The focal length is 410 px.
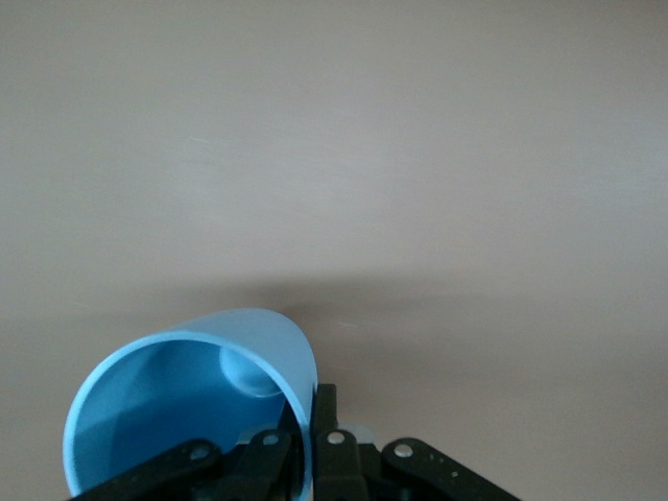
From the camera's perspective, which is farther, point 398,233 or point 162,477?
point 398,233

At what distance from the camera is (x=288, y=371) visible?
140 mm

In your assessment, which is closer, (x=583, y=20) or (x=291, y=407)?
(x=291, y=407)

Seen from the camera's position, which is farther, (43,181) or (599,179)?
(599,179)

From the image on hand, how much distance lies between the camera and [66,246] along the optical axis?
27.6 centimetres

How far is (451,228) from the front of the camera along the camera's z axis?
0.301 m

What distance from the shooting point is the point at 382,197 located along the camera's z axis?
295mm

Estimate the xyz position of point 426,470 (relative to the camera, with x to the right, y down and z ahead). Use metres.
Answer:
(0.022, 0.054, 0.101)

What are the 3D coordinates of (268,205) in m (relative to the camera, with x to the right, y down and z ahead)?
(-0.049, -0.035, 0.287)

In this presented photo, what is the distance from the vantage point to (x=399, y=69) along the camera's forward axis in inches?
11.33

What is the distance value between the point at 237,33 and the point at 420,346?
259mm

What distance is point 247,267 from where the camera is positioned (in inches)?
11.41

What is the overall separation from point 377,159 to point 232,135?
0.340 feet

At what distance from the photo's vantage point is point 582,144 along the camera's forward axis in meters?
0.305

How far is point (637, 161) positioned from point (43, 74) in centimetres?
43.2

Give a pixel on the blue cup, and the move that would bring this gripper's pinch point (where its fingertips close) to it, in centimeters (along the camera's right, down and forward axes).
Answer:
(197, 401), offset (-5.5, 0.6, 2.5)

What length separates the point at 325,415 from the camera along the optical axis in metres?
0.133

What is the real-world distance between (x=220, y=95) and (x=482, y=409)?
0.305 meters
